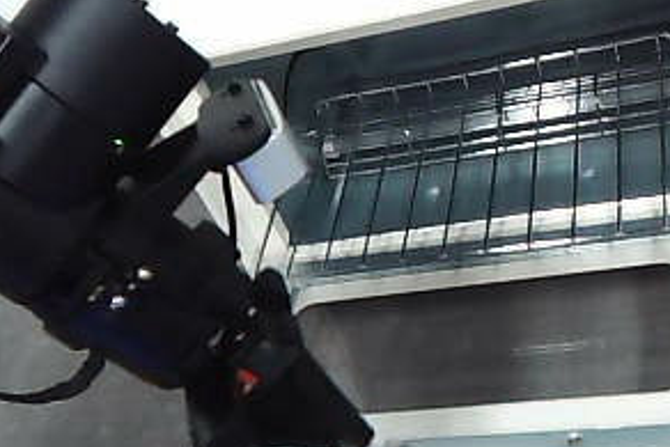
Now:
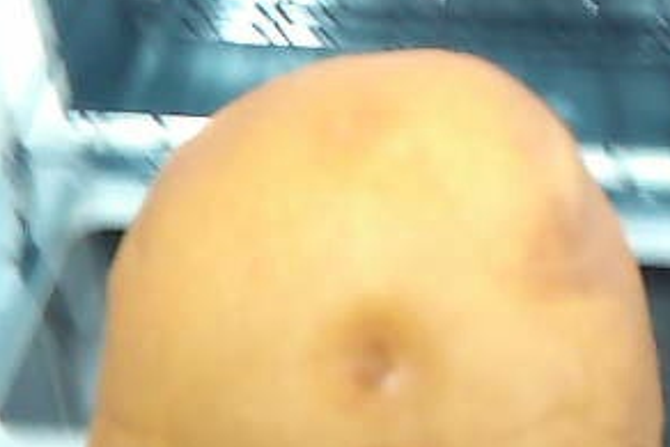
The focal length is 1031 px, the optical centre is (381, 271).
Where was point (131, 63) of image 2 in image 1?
[328, 199]
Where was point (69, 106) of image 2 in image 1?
[289, 242]
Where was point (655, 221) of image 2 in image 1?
[630, 242]
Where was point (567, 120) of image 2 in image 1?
[585, 183]
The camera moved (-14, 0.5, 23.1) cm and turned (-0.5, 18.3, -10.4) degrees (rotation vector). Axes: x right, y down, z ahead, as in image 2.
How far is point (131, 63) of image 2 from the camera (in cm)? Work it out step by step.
In image 1: (328, 199)
Lens distortion: small
Without the rotation = (328, 199) rotated by (0.5, -18.3, 10.4) degrees = (-2, 144)
Parallax in x = -2 - 131 = -133 px
Pixels from centre = -2 - 381 = -383 px
Depth = (focal length * move right - pixels from centre * move ahead) / parallax = (1031 * (-14) - (-383) * 23.1) / (-133) = (-14434 - (-8847.3)) / (-133) = -5586.7 / (-133) = 42.0 cm
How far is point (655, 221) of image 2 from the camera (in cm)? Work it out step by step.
In image 1: (630, 242)
Lens distortion: small
Without the rotation = (630, 242) rotated by (0.5, -18.3, 10.4) degrees = (300, 249)
Parallax in x = 300 - 655 = -355 px
Pixels from centre = 300 - 381 = -81 px
Depth = (focal length * move right - pixels from centre * move ahead) / parallax = (1031 * (-14) - (-81) * 23.1) / (-355) = (-14434 - (-1871.1)) / (-355) = -12562.9 / (-355) = 35.4 cm
